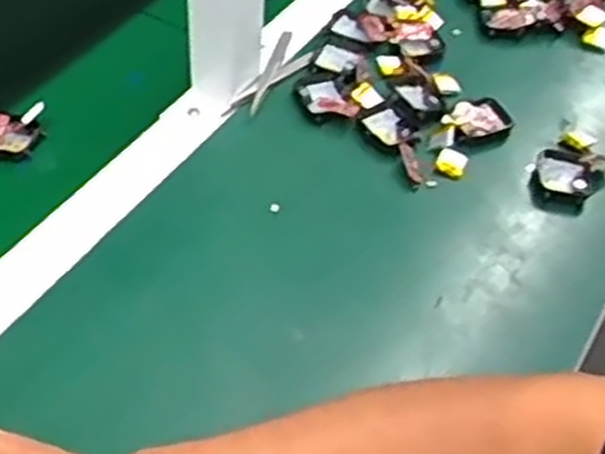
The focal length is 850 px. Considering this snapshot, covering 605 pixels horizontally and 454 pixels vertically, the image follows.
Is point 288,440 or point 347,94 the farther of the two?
point 347,94

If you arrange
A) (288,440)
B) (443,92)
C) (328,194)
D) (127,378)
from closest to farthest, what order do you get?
1. (288,440)
2. (127,378)
3. (328,194)
4. (443,92)

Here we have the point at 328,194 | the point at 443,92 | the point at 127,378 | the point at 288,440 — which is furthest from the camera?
the point at 443,92

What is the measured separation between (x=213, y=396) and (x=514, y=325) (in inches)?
7.58

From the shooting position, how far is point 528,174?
23.63 inches

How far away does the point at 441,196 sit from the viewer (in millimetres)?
592

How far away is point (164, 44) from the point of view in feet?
2.285

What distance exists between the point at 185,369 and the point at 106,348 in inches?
2.01

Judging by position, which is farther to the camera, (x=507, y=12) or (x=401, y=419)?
(x=507, y=12)

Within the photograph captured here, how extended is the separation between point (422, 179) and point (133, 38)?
0.943 feet

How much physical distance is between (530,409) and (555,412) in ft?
0.037

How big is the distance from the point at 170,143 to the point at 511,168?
0.242 m

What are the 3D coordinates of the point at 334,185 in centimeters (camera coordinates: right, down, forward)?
(2.2, -2.9, 59.0)

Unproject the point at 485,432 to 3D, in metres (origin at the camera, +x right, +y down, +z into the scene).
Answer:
(0.087, 0.098, 0.406)

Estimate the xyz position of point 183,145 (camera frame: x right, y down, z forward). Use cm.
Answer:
(-8.4, -5.8, 59.9)

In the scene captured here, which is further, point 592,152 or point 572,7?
point 572,7

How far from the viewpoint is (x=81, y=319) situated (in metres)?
0.531

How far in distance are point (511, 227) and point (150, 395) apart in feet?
0.862

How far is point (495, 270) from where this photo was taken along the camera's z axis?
0.556 m

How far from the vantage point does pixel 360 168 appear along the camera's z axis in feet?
1.965

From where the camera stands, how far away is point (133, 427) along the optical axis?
51.5 cm

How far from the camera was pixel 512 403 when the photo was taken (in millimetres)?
416

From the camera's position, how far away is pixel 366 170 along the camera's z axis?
597 mm
